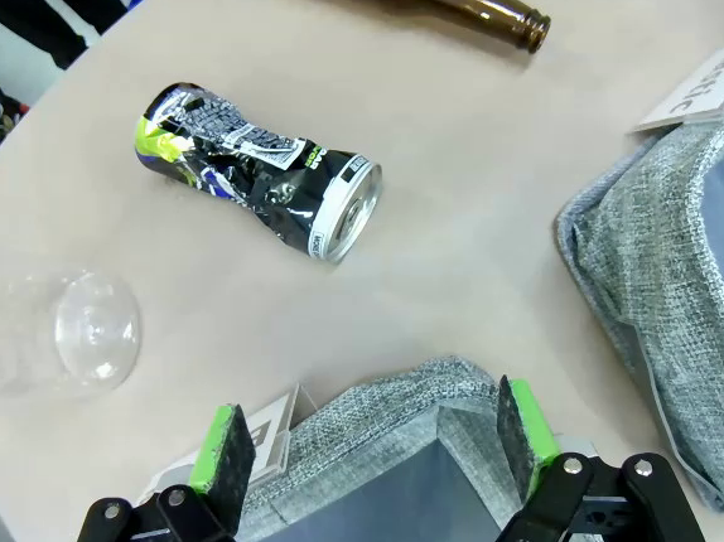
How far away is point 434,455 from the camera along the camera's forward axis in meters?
0.223

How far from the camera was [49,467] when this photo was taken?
260 millimetres

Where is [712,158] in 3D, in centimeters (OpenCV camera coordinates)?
(11.9, -3.9, 12.0)

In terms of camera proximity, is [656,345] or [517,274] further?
[517,274]

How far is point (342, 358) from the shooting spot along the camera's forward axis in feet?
0.792

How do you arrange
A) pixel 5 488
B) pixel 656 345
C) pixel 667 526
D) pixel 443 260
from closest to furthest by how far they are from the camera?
pixel 667 526
pixel 656 345
pixel 443 260
pixel 5 488

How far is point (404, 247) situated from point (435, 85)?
3.91 inches

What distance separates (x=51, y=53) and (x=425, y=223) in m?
1.377

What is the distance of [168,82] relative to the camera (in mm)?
278

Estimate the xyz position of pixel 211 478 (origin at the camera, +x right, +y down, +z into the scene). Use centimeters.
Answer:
(-3.6, 5.0, 9.9)

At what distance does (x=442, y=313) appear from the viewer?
0.779ft

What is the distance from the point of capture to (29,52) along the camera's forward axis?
1.090 m

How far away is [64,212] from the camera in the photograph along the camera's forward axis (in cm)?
27.9

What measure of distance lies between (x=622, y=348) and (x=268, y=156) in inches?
7.89

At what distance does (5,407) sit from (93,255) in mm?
155

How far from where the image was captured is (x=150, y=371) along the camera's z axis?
25.6cm

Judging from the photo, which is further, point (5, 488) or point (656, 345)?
point (5, 488)

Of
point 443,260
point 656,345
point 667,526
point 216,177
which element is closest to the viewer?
point 667,526

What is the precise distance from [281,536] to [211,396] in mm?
92

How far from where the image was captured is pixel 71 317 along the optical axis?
0.268 meters

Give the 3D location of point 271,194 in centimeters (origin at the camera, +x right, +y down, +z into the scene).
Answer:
(-4.1, -3.5, 20.4)

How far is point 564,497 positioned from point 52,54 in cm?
152.1

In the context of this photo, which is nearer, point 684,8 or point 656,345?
point 656,345
